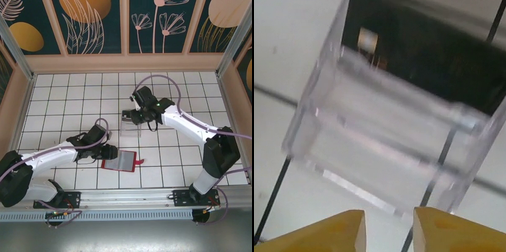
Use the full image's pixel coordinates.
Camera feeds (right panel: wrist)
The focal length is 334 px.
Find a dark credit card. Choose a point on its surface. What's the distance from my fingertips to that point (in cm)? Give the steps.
Where the fingertips would meet: at (389, 226), depth ≈ 9.3 cm
Dark credit card: at (441, 59), depth ≈ 17.2 cm
Ahead = object depth − fingertip depth = 17.2 − 9.3 = 7.9 cm
Right of the fingertips ≈ 2.9 cm
Down from the fingertips ≈ -5.7 cm
Distance = √(ahead² + right² + down²) = √(7.9² + 2.9² + (-5.7)²) = 10.2 cm
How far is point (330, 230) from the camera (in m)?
0.077
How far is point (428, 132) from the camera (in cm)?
22.6
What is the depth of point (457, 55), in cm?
16.9
